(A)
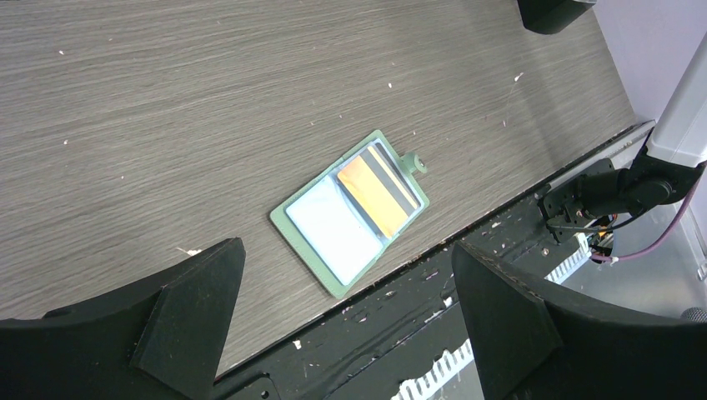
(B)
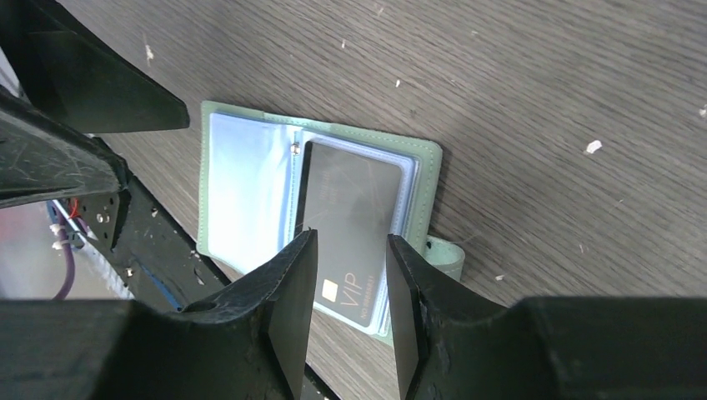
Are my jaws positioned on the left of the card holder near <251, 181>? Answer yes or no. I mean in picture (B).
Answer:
no
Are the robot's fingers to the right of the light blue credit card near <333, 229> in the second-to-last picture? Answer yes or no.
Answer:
yes
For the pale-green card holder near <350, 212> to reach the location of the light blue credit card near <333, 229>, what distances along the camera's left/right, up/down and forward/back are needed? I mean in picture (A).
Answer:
0.016 m left, 0.016 m down and 0.010 m back
